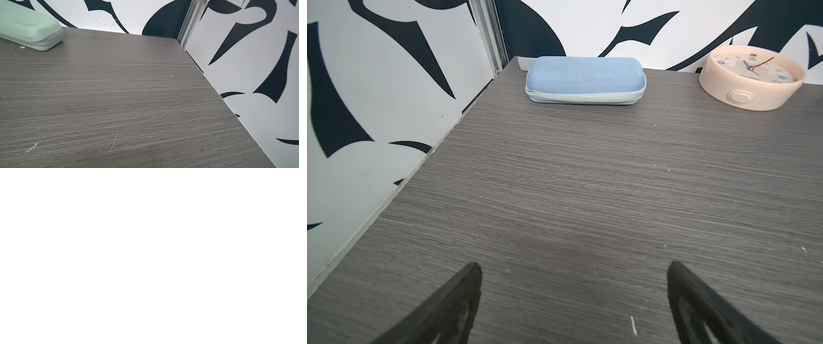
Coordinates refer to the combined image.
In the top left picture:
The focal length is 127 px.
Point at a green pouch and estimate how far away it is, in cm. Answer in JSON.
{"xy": [13, 21], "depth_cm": 23.4}
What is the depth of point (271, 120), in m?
0.25
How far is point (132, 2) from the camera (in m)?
0.36
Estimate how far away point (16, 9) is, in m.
0.26
